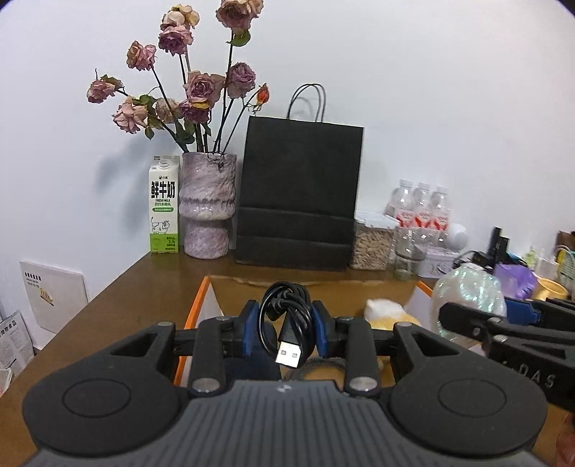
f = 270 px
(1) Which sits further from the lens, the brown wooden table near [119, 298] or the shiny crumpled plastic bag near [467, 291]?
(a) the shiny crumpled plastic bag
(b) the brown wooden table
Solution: b
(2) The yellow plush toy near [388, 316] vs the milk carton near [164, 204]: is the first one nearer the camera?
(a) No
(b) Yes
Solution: b
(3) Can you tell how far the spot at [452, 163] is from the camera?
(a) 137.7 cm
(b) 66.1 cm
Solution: b
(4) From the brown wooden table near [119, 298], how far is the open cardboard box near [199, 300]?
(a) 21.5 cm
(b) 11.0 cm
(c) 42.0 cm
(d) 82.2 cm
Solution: a
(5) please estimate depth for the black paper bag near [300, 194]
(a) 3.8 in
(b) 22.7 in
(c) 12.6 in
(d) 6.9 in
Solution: b
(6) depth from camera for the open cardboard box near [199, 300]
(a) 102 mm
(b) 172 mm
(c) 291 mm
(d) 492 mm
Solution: c
